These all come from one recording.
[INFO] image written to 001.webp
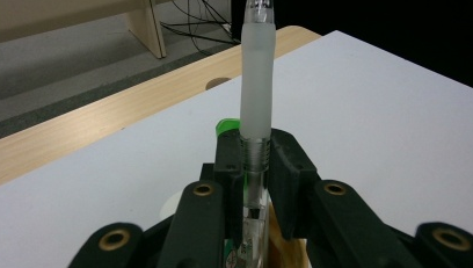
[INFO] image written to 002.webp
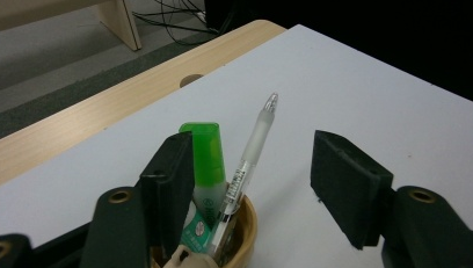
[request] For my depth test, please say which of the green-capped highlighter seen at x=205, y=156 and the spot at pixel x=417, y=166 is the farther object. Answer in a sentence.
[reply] That's the spot at pixel x=417, y=166.
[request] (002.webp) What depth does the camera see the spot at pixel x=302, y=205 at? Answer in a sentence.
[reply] The spot at pixel x=302, y=205 sits about 25.6 cm away.
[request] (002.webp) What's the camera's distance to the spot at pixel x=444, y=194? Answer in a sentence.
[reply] The spot at pixel x=444, y=194 sits about 26.6 cm away.
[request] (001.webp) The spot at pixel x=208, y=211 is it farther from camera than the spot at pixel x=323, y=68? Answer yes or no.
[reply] No.
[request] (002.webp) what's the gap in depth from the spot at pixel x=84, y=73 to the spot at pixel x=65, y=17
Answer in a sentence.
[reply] That's about 42.4 cm.
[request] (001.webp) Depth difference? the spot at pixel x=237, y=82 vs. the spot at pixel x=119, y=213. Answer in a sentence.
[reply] It's 13.2 cm farther away.
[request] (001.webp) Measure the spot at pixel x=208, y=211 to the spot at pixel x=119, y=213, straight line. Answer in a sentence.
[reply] It's about 18.8 cm.
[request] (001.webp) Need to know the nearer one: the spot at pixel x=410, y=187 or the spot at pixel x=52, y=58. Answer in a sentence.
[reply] The spot at pixel x=410, y=187 is in front.
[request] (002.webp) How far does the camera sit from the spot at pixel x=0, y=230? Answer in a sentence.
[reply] That's 23.2 cm.
